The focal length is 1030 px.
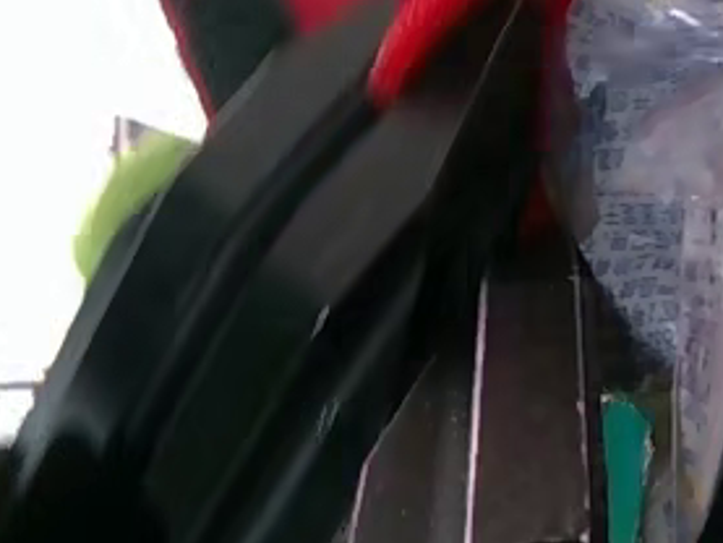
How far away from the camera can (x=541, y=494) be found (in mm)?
59

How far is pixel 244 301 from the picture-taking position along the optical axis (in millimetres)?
81

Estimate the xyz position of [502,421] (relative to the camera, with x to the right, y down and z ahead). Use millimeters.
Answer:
(9, 9, 63)

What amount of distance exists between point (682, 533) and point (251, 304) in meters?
0.036

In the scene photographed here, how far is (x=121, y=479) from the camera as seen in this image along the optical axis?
0.294 ft

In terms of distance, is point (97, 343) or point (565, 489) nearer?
point (565, 489)

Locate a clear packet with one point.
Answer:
[721, 14]

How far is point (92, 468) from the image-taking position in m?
0.090

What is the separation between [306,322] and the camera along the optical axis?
0.077m

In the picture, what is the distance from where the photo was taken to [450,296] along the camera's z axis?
0.081 meters

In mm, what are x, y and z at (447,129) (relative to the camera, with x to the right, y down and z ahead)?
(7, -11, 79)

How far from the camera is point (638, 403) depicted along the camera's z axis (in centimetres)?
7.0

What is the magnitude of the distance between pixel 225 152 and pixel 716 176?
0.039 m

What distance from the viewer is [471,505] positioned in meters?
0.060

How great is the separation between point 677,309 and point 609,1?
22 millimetres

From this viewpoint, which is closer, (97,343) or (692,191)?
(692,191)
